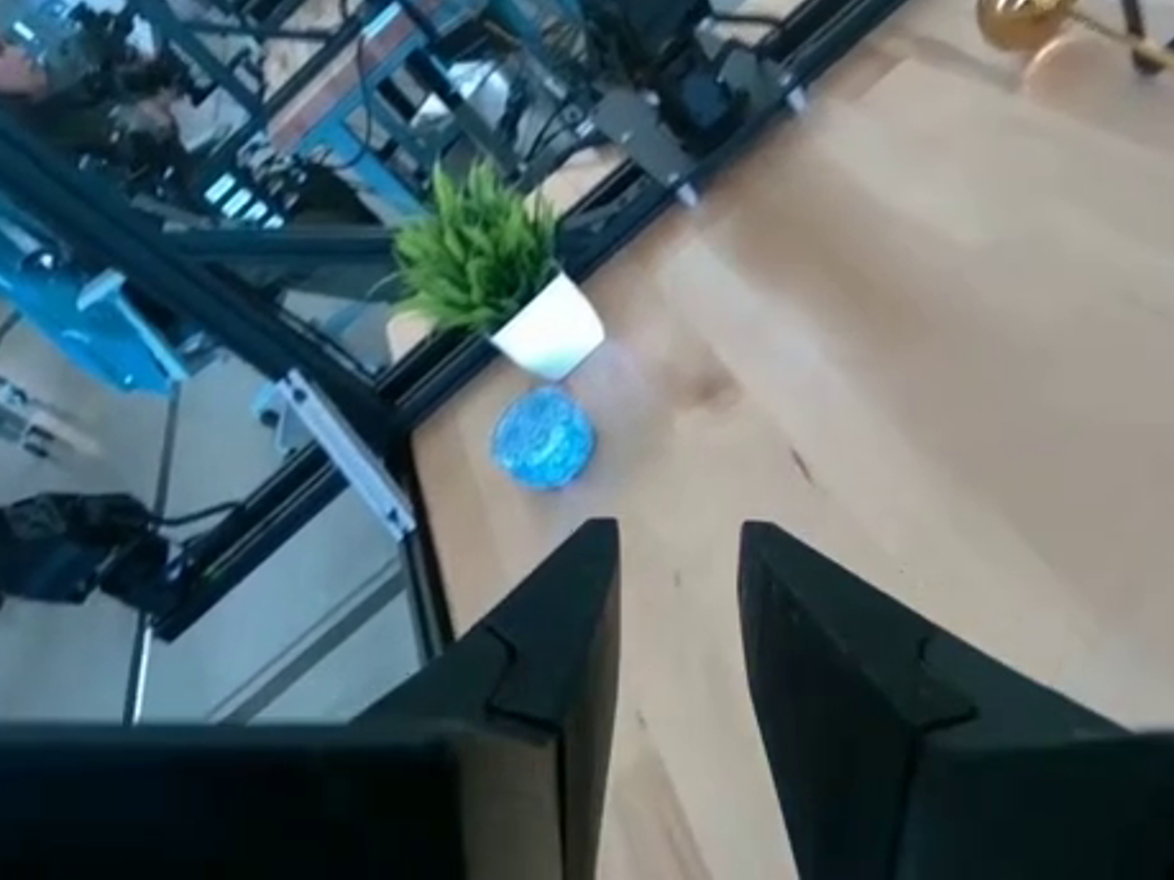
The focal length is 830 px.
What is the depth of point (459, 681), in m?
0.064
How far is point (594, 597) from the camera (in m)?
0.081
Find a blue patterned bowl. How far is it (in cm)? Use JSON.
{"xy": [543, 443], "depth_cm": 51.4}
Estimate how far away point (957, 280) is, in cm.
44.4
